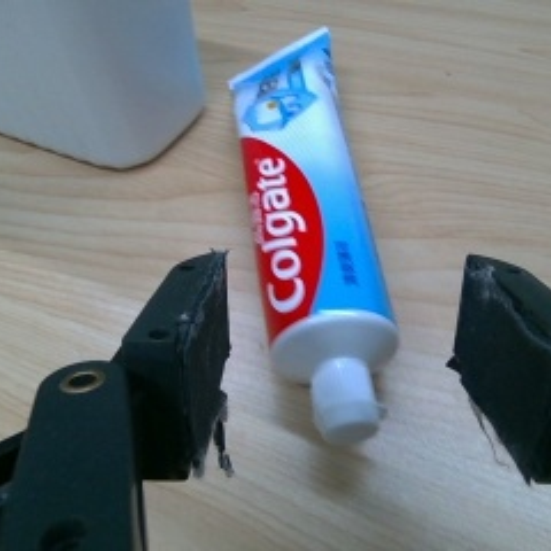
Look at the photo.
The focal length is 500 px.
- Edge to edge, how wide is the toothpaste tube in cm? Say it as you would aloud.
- Four centimetres.
